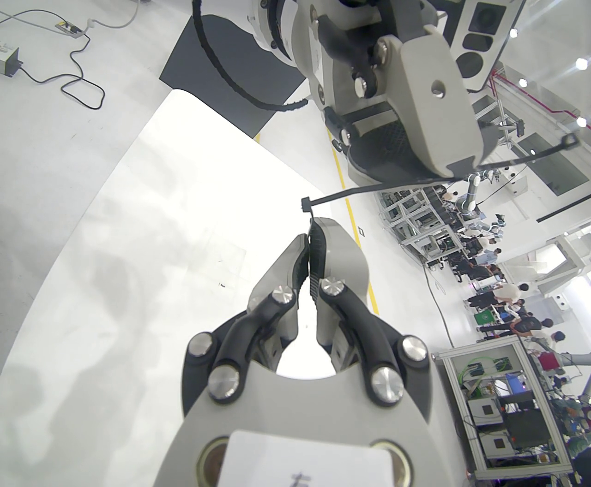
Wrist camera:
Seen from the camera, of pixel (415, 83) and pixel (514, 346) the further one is pixel (514, 346).
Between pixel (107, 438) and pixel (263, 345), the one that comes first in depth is pixel (263, 345).
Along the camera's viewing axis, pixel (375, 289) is 242.5 cm out.
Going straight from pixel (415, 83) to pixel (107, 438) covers 37.8 cm.
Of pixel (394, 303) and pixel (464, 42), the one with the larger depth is pixel (394, 303).
